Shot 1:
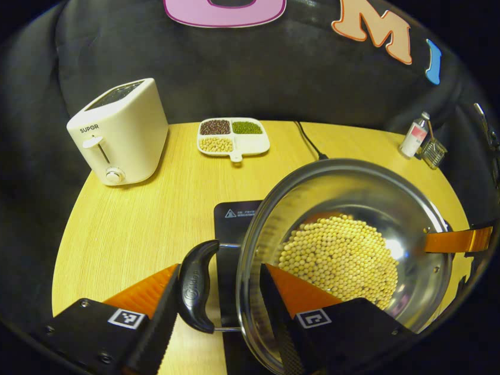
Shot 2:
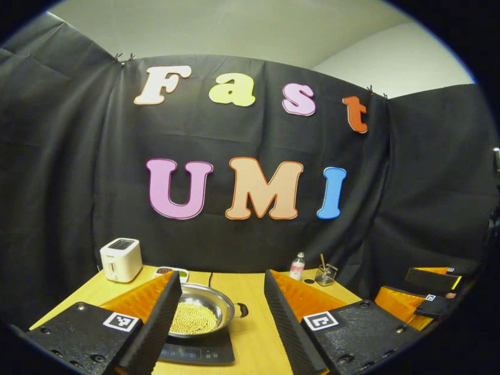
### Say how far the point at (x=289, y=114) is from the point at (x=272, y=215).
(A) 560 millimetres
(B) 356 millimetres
(A) 560 millimetres

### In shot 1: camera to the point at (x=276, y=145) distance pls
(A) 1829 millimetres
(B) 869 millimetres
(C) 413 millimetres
(C) 413 millimetres

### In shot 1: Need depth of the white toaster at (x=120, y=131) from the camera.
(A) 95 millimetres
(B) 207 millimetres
(B) 207 millimetres

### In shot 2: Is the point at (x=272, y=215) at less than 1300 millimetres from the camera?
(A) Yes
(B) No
(A) Yes

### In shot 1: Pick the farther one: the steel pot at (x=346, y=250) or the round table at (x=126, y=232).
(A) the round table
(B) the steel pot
(A) the round table

